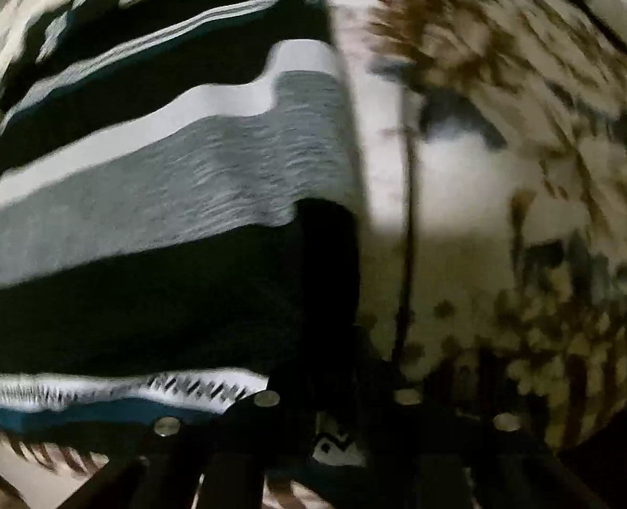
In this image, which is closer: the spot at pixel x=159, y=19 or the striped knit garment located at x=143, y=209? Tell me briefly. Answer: The striped knit garment located at x=143, y=209 is nearer.
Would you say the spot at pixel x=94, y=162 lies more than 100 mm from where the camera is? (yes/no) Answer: Yes.
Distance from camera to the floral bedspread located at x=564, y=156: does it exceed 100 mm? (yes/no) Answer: Yes.
